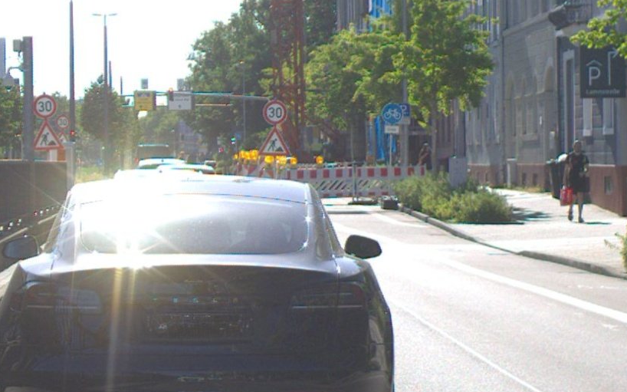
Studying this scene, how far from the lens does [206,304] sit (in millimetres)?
11806

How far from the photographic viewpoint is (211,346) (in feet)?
38.9

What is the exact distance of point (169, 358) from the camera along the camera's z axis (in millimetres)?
11796

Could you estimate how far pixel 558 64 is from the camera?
80355mm

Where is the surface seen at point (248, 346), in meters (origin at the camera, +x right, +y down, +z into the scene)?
(-0.29, 0.68, 11.86)

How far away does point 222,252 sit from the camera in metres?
12.1

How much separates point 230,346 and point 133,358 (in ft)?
1.49

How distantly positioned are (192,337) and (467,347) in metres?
10.5

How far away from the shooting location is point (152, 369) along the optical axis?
38.5 feet

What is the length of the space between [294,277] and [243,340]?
1.32ft

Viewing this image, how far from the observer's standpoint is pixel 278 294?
467 inches

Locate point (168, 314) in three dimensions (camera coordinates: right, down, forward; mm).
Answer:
(-647, 522, 11703)

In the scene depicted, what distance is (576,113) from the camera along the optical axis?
78069 mm

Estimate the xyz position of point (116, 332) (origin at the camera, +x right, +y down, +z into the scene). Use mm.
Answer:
(-883, 605, 11709)

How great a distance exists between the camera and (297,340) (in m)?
11.8
